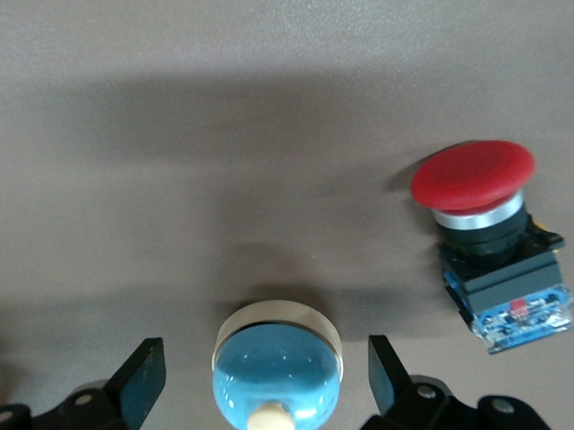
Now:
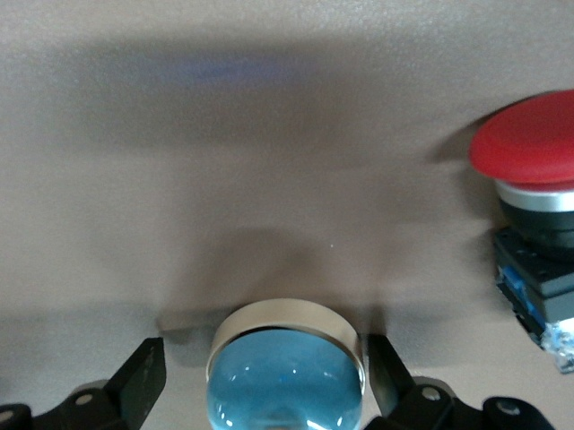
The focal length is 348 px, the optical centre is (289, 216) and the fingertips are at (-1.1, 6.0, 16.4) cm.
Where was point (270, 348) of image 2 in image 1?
[265, 339]
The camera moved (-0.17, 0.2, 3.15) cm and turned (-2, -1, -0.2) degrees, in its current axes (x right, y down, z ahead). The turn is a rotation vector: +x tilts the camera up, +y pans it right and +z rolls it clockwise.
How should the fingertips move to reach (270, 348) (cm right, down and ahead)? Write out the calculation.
Same point in image 1: (265, 339)
Lens distortion: small
Without the rotation = (265, 339) rotated by (2, 1, 0.2) degrees = (271, 325)
Disparity in y = 325 - 348 = -23 px
Pixels from centre = 325 - 216 = 109 px
Depth = (focal length * move down - pixels from centre * move ahead) / disparity = (348 * 0.2 - 109 * 3.15) / (-23) = (69.6 - 343.35) / (-23) = -273.75 / (-23) = 11.9 cm
Right of the camera = (x - centre x) * depth / focal length = (270 - 289) * 11.9 / 348 = -0.6 cm
Down from the camera = (y - centre y) * depth / focal length = (348 - 216) * 11.9 / 348 = 4.5 cm
From the fingertips = (right, down, depth) - fingertips = (-0.6, 4.5, 11.9) - (-1.1, 6.0, 16.4) = (0.5, -1.5, -4.5) cm
Between the fingers? no
